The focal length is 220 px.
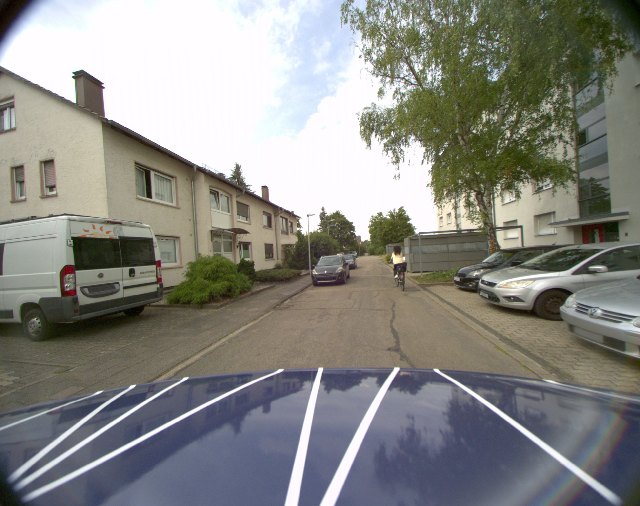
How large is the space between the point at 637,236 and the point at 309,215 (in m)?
16.0

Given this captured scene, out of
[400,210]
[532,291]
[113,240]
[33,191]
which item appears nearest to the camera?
[532,291]

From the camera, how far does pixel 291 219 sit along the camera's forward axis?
25.8 metres

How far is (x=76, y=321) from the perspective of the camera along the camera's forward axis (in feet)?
14.6

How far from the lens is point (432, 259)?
1386 centimetres

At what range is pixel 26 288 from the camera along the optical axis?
14.3ft

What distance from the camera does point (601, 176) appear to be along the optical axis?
11776 millimetres

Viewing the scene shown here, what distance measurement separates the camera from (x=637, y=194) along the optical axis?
357 inches

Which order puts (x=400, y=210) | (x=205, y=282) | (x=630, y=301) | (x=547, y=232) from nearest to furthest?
(x=630, y=301) → (x=205, y=282) → (x=547, y=232) → (x=400, y=210)

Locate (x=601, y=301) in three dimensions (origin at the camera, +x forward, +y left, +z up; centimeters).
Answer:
(324, -404, -66)

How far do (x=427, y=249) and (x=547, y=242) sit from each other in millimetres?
7399

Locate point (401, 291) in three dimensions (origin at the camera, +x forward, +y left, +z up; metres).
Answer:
(8.77, -3.11, -1.39)

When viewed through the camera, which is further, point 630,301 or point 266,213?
point 266,213

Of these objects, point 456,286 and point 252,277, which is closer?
point 456,286

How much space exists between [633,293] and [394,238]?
103 ft

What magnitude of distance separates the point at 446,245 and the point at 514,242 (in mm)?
7719

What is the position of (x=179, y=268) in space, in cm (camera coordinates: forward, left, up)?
(1039, 657, -61)

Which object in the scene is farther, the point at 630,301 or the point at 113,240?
the point at 113,240

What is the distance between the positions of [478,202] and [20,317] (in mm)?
13751

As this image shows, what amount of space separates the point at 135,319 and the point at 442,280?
11.2 meters

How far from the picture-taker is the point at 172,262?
10.3m

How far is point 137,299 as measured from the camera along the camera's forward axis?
5.58 meters

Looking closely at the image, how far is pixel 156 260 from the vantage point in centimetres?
606
